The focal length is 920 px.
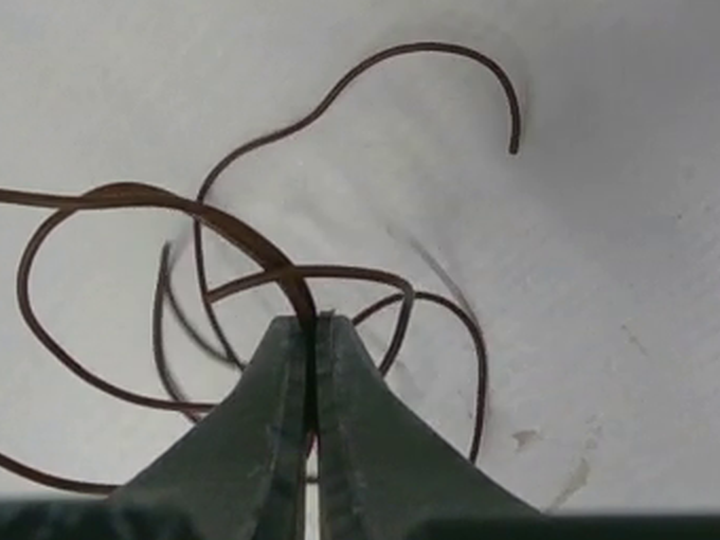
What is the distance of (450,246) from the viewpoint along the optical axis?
8.50 inches

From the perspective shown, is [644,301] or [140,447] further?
[140,447]

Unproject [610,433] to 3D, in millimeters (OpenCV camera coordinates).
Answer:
(58, 38, 218)

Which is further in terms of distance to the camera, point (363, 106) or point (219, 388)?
point (219, 388)

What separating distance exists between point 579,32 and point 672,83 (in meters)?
0.02

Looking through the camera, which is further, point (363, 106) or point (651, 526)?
point (363, 106)

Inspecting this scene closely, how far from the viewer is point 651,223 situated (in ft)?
0.66

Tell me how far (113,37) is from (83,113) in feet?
0.07

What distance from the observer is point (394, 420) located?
0.326ft

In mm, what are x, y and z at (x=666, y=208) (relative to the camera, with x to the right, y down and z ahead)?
(66, -13, 199)

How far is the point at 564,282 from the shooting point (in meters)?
0.21

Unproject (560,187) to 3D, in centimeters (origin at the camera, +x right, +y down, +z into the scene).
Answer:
(4.4, -1.9, 20.4)

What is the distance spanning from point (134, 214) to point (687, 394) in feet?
0.47

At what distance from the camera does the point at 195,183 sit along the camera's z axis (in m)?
0.23

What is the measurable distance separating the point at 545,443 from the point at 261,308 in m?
0.08

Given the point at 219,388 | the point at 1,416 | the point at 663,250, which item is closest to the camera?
the point at 663,250

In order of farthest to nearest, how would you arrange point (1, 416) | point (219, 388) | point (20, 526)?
point (1, 416) > point (219, 388) > point (20, 526)

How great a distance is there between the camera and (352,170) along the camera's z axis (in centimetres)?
21.7

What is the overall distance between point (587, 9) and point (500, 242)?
0.06 meters

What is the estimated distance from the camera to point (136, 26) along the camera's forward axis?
0.22 meters

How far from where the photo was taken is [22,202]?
0.815 ft

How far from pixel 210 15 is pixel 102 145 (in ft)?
0.15

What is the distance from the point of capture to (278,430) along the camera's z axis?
0.10 meters
